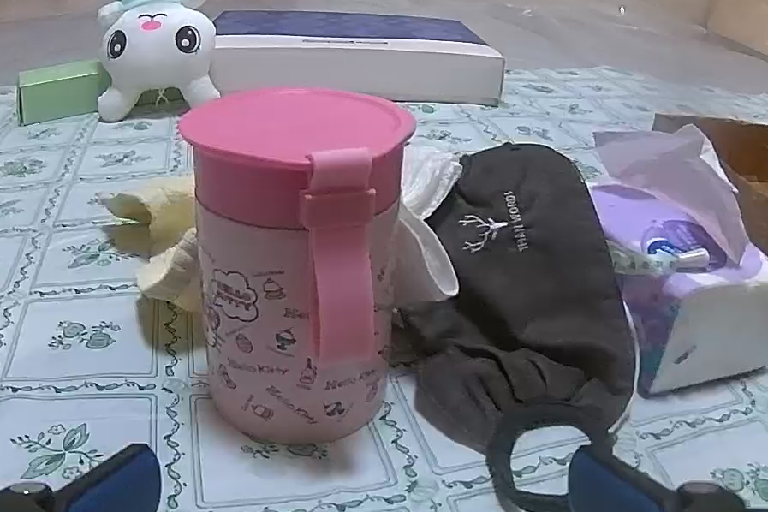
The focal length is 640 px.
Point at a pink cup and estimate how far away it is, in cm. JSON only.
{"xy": [295, 172], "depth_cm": 21.3}
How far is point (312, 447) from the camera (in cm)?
28.0
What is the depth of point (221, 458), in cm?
27.0
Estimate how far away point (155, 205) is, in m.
0.378
